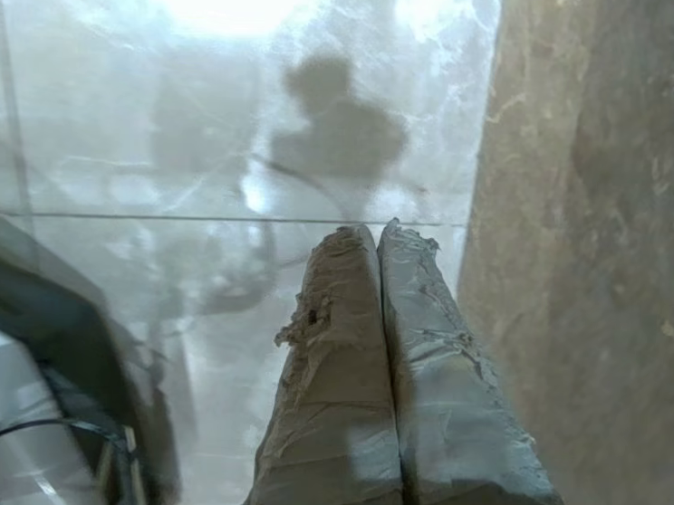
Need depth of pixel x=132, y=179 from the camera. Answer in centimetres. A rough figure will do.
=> 65
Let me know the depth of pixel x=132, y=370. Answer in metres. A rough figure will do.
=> 0.73
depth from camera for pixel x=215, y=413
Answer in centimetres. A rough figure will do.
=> 77
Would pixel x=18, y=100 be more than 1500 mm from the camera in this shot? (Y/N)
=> N
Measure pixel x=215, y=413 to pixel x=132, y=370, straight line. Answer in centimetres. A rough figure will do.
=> 12
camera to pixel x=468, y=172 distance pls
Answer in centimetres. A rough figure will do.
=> 69
